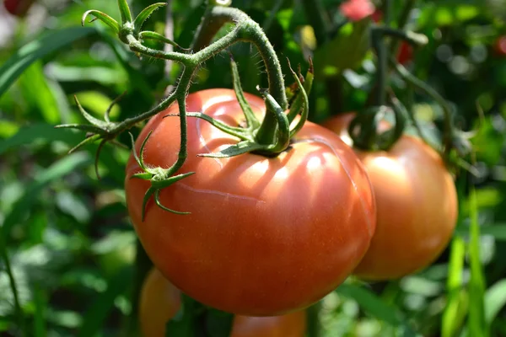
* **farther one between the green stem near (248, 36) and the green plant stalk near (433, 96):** the green plant stalk
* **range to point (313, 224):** 30.5 cm
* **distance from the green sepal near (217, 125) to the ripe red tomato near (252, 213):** 3.3 cm
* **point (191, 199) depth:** 30.2 cm
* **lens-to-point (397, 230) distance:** 38.1 cm
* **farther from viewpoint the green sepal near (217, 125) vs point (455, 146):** point (455, 146)
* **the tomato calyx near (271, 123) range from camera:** 30.9 cm
